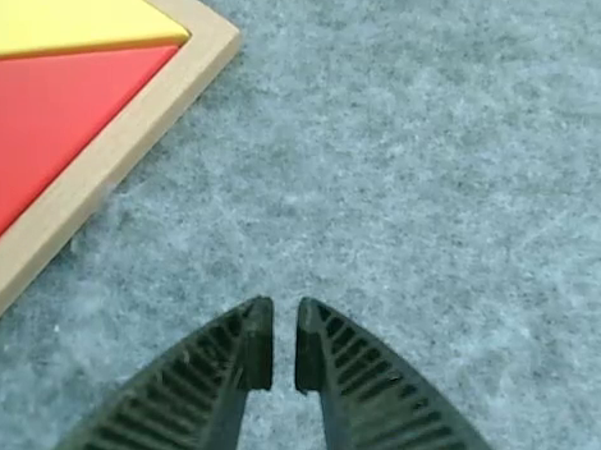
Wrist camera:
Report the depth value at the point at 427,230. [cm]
15.9cm

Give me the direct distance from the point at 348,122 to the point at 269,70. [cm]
2.8cm

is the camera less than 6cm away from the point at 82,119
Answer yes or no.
No

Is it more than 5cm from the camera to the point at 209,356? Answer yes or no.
Yes

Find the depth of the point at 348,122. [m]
0.166m

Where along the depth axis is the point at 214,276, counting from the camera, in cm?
15.3cm

